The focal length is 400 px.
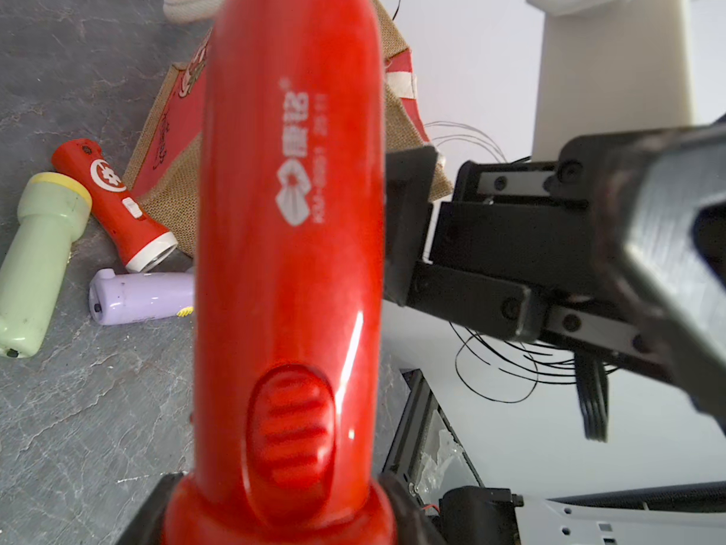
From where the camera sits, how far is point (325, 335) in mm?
63

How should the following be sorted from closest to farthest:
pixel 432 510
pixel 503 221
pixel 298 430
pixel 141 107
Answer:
1. pixel 298 430
2. pixel 503 221
3. pixel 141 107
4. pixel 432 510

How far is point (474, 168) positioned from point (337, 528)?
158 millimetres

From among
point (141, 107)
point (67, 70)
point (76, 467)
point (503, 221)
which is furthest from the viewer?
point (141, 107)

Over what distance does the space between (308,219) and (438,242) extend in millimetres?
132

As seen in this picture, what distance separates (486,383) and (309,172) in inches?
28.21

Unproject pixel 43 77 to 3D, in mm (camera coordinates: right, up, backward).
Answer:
(-292, 169, -309)

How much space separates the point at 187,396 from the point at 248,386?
306 millimetres

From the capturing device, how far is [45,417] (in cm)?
22.5

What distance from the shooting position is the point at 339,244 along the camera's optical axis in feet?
0.209

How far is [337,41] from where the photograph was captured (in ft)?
0.212

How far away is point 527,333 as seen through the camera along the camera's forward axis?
0.158 meters

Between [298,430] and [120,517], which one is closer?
[298,430]

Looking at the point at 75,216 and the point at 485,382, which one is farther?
the point at 485,382

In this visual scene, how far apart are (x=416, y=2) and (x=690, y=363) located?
0.616 metres

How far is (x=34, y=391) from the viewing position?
22.5cm

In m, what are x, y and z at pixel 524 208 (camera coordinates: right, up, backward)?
(0.058, 0.023, -0.165)

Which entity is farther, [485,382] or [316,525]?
[485,382]

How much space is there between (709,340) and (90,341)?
12.80 inches

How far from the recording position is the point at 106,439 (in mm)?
254

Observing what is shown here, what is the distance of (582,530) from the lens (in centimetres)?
38.9

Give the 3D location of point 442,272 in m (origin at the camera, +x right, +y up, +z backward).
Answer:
(0.031, 0.000, -0.178)

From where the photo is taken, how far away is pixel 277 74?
0.201 ft
